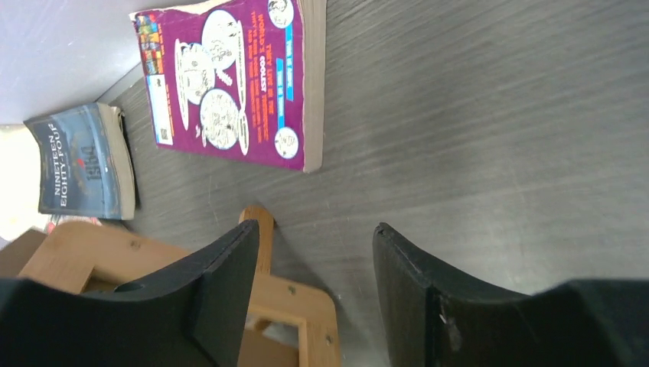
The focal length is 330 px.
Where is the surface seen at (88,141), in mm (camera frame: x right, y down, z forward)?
(-300, -60, 423)

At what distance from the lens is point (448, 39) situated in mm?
197

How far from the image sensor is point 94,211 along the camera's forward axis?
1.448 ft

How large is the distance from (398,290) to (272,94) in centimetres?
18.4

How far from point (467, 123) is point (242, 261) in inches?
6.14

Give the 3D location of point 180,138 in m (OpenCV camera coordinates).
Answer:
(-0.137, -0.048, 0.322)

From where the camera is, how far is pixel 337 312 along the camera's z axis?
0.934ft

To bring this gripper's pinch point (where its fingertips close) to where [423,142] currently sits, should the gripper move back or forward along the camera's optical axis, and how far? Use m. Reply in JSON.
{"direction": "forward", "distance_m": 0.067}

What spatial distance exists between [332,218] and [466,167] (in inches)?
4.30

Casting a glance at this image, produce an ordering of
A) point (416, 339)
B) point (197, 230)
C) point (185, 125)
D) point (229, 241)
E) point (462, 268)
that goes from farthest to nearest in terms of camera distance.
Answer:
1. point (197, 230)
2. point (185, 125)
3. point (462, 268)
4. point (229, 241)
5. point (416, 339)

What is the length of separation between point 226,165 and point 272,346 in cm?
17.3

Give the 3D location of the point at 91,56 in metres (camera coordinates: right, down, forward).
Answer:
(-0.252, -0.145, 0.360)

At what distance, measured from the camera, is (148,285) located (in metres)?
0.075

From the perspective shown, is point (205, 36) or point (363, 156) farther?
point (205, 36)

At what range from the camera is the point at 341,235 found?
267 mm

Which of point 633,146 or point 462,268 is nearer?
point 633,146

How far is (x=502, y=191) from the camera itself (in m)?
0.196

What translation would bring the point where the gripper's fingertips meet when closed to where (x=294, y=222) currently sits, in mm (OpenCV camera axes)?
(-20, 12, 143)

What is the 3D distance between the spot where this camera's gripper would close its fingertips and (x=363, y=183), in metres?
0.106

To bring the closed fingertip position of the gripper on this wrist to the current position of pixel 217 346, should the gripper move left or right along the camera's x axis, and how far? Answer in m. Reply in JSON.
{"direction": "left", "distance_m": 0.026}

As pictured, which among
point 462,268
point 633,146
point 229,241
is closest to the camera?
point 229,241

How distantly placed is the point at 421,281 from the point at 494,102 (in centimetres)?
15.0

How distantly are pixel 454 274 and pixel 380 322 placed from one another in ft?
0.642

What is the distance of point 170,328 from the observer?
6.3 cm

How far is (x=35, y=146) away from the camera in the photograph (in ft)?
1.680

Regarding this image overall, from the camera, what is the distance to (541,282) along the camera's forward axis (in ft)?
0.636

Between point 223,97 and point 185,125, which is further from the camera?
point 185,125
